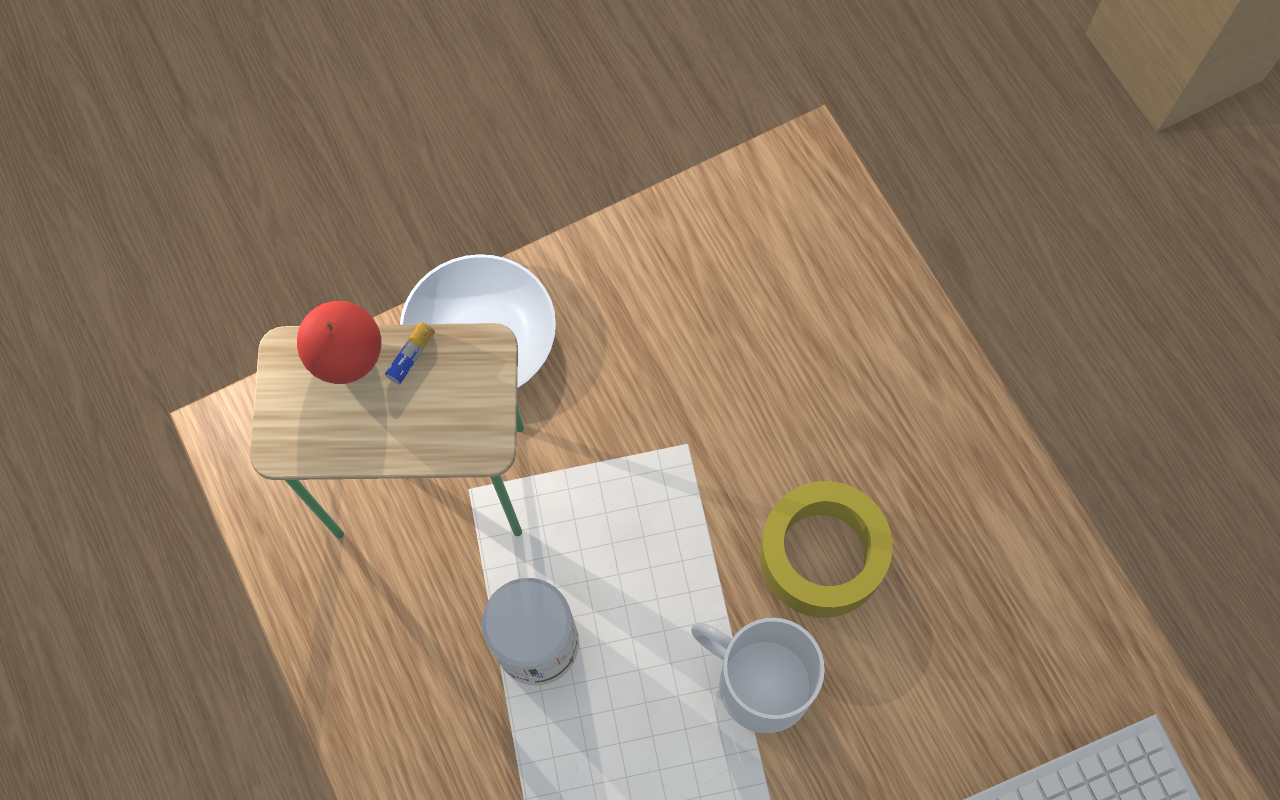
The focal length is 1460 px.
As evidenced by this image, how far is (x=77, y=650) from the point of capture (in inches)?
88.60

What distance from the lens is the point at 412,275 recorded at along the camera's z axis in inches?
96.32

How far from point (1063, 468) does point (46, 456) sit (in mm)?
1627

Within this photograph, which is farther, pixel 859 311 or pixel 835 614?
pixel 859 311

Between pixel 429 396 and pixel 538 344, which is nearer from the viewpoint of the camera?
pixel 429 396

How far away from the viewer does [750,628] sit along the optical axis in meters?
1.20

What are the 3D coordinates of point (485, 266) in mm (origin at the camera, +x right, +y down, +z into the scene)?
(-147, -127, 1392)

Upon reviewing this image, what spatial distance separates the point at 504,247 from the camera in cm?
246.0

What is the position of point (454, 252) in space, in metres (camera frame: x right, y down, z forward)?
(-0.312, -0.248, 2.459)

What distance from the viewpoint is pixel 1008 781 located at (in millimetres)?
1240

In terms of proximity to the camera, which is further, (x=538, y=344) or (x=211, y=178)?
(x=211, y=178)

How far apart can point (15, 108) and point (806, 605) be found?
192.3cm

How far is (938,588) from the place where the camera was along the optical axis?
1.31m

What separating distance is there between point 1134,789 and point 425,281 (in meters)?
0.77

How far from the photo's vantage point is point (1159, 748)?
1.25 meters

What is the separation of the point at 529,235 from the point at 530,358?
112.4 centimetres

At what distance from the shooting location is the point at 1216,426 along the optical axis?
2.33 m
